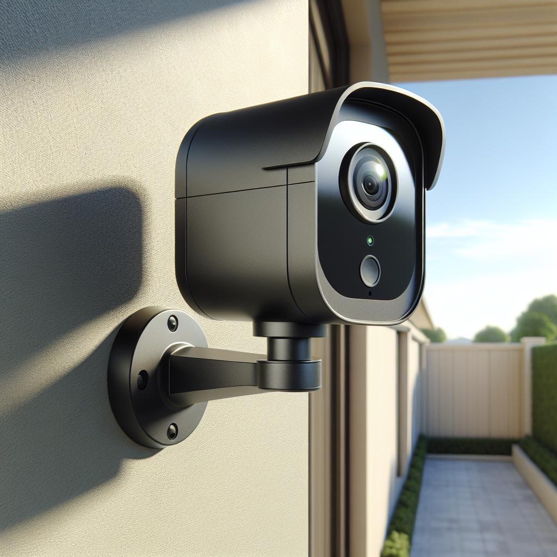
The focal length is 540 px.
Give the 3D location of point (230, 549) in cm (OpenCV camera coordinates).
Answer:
(-6, 34, 68)

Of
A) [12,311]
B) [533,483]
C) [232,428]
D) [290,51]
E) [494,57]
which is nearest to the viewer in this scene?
[12,311]

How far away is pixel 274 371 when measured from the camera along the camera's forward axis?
47 cm

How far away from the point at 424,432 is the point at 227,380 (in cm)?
1200

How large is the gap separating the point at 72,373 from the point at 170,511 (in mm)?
216

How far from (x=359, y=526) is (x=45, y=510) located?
2.63 meters

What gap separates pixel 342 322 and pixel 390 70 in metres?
4.27

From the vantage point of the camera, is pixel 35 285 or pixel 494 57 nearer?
pixel 35 285

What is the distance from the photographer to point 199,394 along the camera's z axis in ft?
1.70

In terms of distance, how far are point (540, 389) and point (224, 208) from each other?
11113 millimetres

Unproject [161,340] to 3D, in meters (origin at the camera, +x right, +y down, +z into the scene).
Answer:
(-0.12, 0.06, 0.53)

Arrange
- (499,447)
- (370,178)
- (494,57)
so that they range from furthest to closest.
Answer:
1. (499,447)
2. (494,57)
3. (370,178)

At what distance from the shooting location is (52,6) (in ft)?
1.36

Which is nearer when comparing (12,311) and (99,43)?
(12,311)

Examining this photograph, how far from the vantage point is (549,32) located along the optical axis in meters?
3.53

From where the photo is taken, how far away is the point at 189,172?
0.48 m

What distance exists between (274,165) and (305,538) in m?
0.85

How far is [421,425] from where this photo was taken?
1152 cm

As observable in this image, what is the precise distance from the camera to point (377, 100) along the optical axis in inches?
18.7

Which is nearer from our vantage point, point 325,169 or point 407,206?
point 325,169

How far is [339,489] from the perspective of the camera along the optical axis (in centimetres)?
251

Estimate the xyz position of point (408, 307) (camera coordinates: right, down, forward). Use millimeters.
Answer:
(123, 27, 510)

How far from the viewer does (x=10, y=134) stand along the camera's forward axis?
372 millimetres
